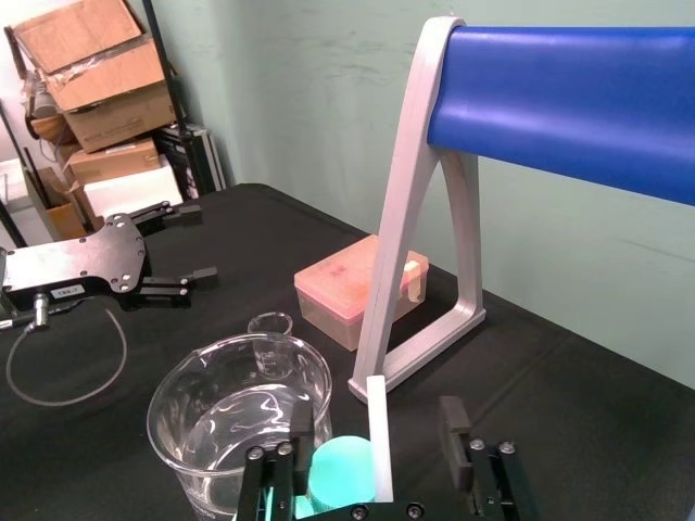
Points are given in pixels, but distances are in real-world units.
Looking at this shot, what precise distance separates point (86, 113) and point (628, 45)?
1710mm

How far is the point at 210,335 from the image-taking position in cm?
44.5

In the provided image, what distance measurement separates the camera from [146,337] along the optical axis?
0.451m

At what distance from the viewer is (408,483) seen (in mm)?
299

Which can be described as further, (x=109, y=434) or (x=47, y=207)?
(x=47, y=207)

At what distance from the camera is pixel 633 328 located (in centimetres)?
63.7

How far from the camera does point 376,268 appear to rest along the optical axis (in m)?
0.313

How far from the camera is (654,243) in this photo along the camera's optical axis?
0.565 meters

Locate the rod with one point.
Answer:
[379, 424]

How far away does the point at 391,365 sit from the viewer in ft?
1.204

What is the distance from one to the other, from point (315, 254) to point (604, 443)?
1.242 ft

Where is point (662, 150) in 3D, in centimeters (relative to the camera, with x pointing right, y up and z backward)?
(13.7, 5.1, -18.6)

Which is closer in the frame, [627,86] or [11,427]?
[627,86]

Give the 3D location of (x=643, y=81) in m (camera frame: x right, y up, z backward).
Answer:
(0.129, 0.082, -0.187)

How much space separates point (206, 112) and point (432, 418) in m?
1.553

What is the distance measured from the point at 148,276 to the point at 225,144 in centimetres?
135.5

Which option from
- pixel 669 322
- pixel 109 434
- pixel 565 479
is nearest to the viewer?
pixel 565 479

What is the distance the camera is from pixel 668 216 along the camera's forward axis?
53.9cm
